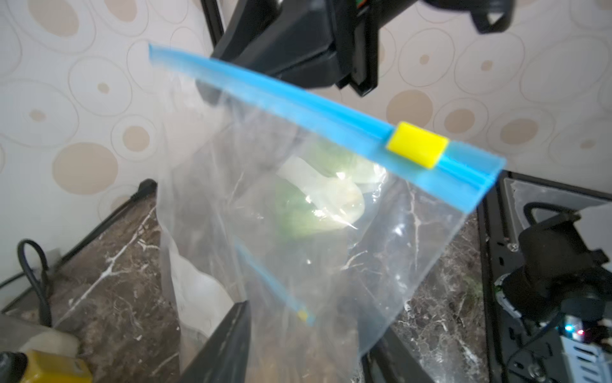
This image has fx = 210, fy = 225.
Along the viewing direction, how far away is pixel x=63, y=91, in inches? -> About 15.2in
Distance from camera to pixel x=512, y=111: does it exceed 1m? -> No
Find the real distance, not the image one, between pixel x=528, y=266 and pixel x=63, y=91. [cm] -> About 77.8cm
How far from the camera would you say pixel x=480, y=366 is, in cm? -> About 28.4cm
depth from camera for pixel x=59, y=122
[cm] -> About 39.2cm
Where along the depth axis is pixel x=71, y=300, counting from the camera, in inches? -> About 14.5in
